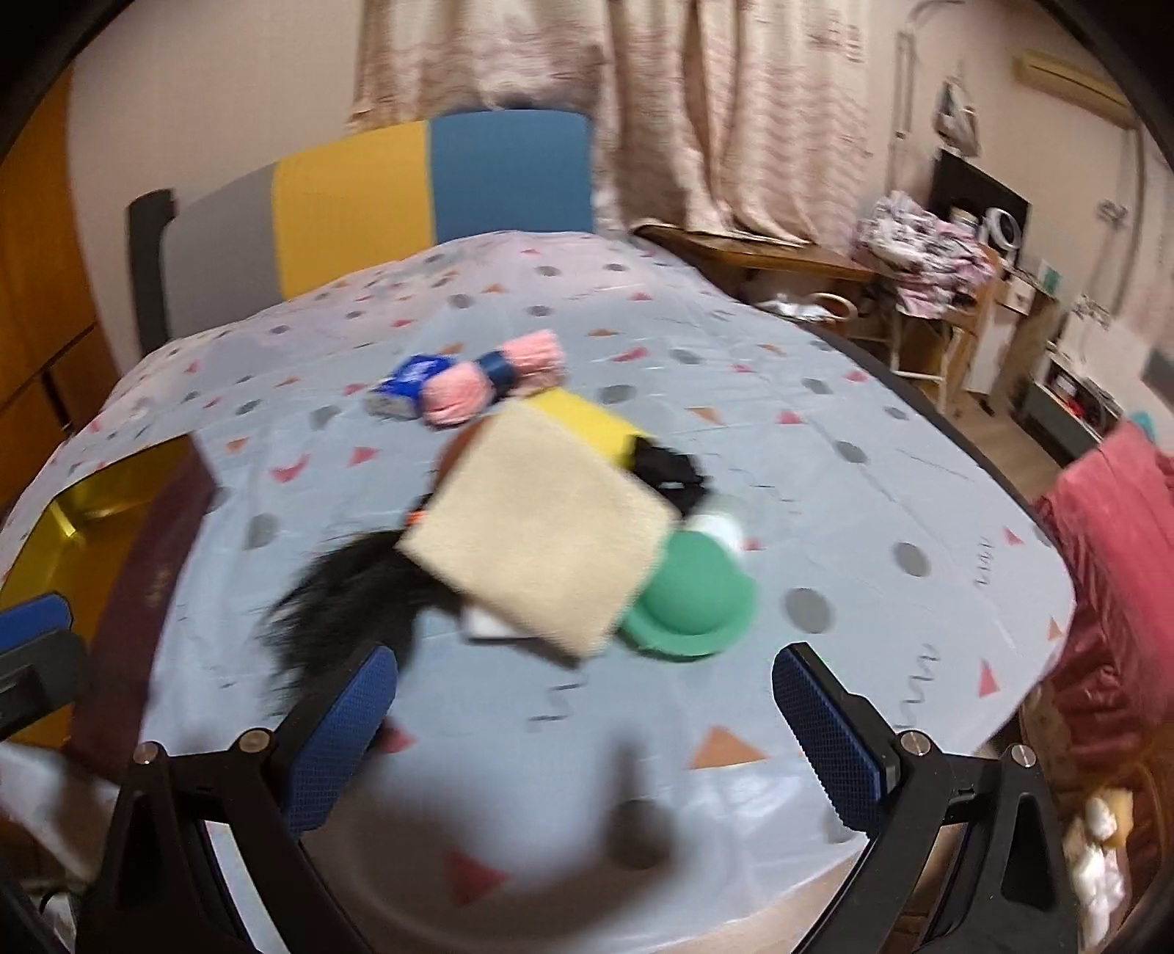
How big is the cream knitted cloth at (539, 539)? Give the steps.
Physical size ≈ 8.5 cm
Opposite edges: (489, 609), (600, 456)
Size in the image = √((600 − 489)² + (609 − 456)²) = 189 px
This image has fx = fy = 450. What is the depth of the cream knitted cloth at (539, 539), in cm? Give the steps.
Depth = focal length × physical size / size in the image = 450 × 8.5 / 189 = 20.2 cm
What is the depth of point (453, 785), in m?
0.159
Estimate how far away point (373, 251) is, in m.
0.809
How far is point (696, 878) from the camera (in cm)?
13.2
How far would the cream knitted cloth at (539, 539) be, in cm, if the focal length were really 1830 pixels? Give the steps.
Depth = focal length × physical size / size in the image = 1830 × 8.5 / 189 = 82.3 cm
